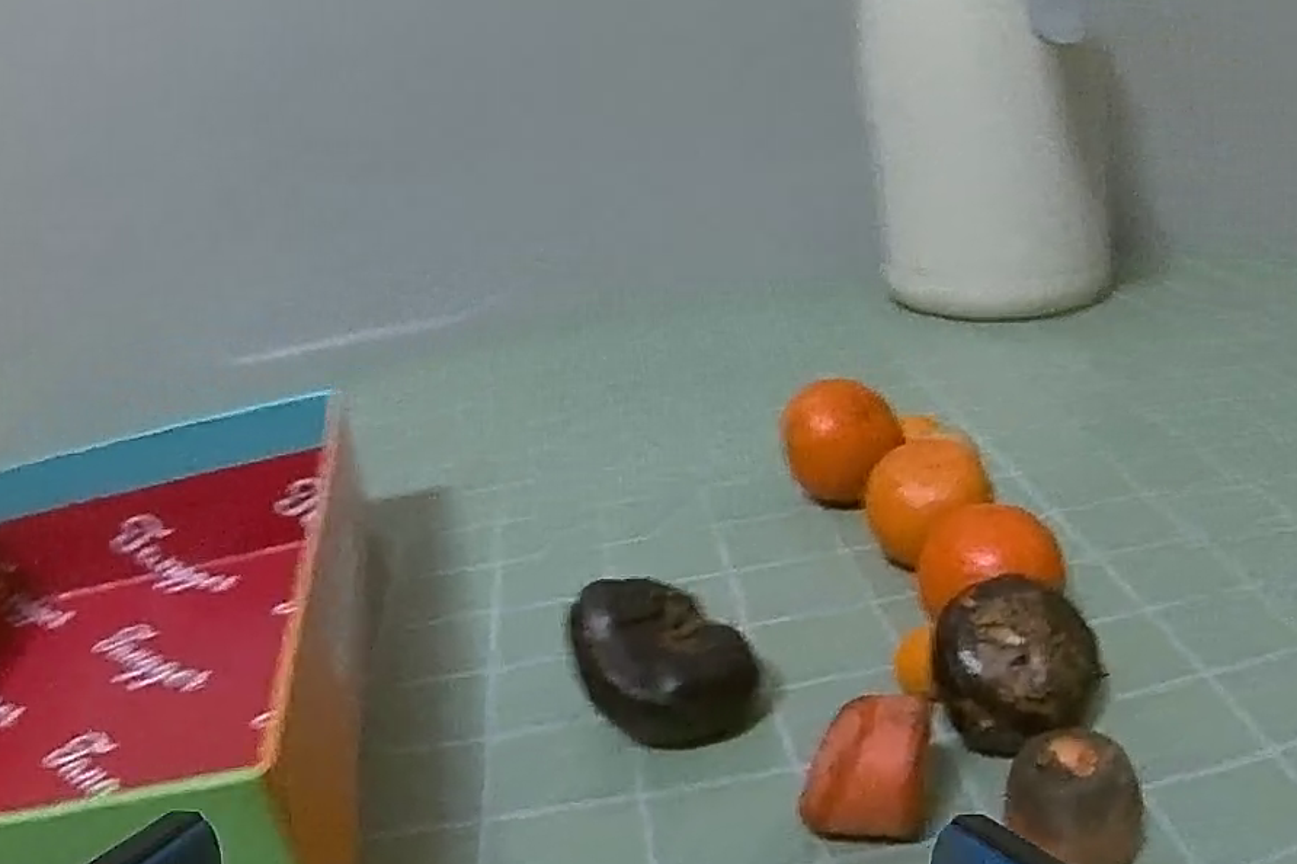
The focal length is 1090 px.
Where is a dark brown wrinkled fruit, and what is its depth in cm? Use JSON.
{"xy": [672, 675], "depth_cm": 26.8}
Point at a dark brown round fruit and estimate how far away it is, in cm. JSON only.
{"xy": [1076, 800], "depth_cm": 19.8}
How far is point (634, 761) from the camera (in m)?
0.28
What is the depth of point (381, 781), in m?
0.29
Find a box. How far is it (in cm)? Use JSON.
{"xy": [108, 636], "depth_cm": 37.9}
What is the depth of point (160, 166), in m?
0.62
